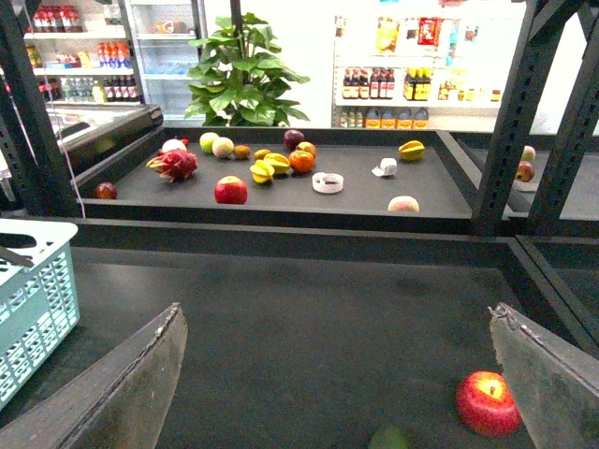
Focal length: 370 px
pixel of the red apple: (x=487, y=402)
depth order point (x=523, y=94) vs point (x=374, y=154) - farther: Point (x=374, y=154)
